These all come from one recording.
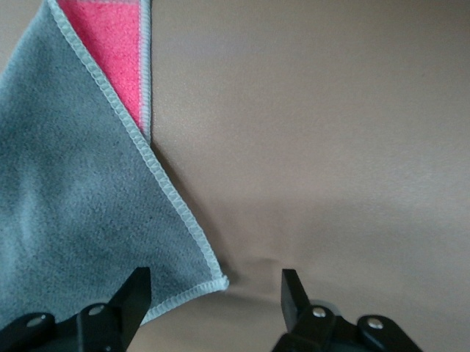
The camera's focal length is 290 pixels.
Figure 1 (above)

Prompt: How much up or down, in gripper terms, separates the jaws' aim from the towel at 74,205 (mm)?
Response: 45 up

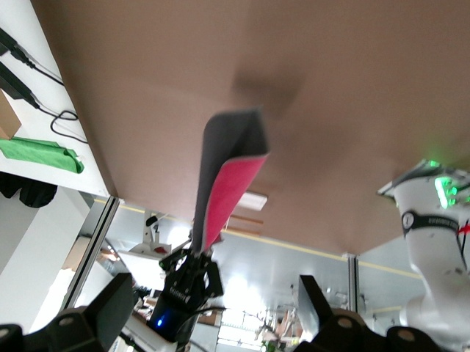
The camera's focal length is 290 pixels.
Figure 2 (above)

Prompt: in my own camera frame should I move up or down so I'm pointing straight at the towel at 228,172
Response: up

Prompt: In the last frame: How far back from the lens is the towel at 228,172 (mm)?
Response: 464

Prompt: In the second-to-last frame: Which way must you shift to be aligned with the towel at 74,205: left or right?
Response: left

